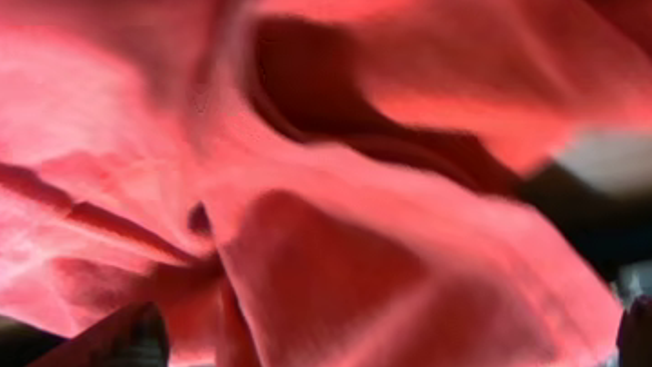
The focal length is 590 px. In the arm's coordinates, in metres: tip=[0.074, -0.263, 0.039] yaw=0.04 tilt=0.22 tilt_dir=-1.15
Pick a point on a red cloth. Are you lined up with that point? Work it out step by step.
Red cloth: pixel (222, 26)
Spot straight below the gripper: (375, 165)
Offset right in the picture ≈ -0.029 m
Offset up in the picture ≈ 0.029 m
Picture right, in the arm's axes = (cos(yaw), sin(yaw)) = (cos(0.04), sin(0.04)) = (0.999, 0.040)
Picture up, in the arm's axes = (-sin(yaw), cos(yaw)) = (-0.040, 0.999)
Move = offset right * picture right + offset up * picture up = -0.029 * (0.999, 0.040) + 0.029 * (-0.040, 0.999) = (-0.030, 0.028) m
New position = tip + move = (0.074, -0.263) + (-0.030, 0.028) = (0.044, -0.235) m
Length of the move = sqrt((-0.030)^2 + 0.028^2) = 0.041 m
Lined up (within 0.02 m)? 0.041 >= 0.02, so no
